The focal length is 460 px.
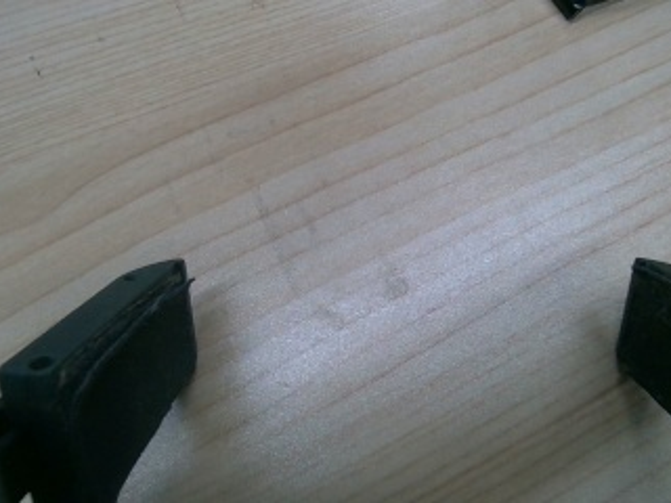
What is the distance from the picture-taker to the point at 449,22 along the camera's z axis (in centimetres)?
12.8

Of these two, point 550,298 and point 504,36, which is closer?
point 550,298

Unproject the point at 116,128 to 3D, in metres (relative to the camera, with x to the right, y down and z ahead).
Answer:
(-0.057, -0.032, 0.121)

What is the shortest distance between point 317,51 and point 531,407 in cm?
10.5

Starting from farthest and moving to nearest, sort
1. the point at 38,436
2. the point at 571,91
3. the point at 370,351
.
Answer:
1. the point at 571,91
2. the point at 370,351
3. the point at 38,436

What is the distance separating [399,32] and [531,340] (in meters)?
0.091

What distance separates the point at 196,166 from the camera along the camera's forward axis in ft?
0.381

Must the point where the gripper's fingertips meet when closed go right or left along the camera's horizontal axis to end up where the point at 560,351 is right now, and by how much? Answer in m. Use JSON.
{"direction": "right", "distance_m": 0.033}

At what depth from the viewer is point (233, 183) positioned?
114mm

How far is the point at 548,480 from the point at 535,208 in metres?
0.060

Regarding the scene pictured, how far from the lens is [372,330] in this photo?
0.100 m

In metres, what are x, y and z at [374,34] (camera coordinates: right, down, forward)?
(0.011, -0.062, 0.128)

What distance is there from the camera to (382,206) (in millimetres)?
110

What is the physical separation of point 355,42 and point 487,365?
0.093m

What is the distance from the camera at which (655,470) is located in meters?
0.086

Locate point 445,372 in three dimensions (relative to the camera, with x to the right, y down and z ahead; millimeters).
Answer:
(23, 26, 95)

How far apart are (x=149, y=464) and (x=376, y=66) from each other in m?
0.110

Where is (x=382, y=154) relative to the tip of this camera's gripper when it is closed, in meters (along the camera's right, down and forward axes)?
(-0.004, -0.031, 0.003)

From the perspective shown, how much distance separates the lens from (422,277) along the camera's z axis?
10.3cm

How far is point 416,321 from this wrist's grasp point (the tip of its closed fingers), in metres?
0.015

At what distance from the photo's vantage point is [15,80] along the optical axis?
0.128 metres

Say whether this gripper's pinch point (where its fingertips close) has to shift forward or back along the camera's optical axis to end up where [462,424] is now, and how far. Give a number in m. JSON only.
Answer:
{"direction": "back", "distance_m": 0.020}

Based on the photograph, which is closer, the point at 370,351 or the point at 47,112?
the point at 370,351

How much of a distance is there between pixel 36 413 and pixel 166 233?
5.8 cm

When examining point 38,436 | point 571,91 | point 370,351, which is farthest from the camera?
point 571,91

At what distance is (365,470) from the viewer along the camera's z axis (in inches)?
3.54

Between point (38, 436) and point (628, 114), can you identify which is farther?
point (628, 114)
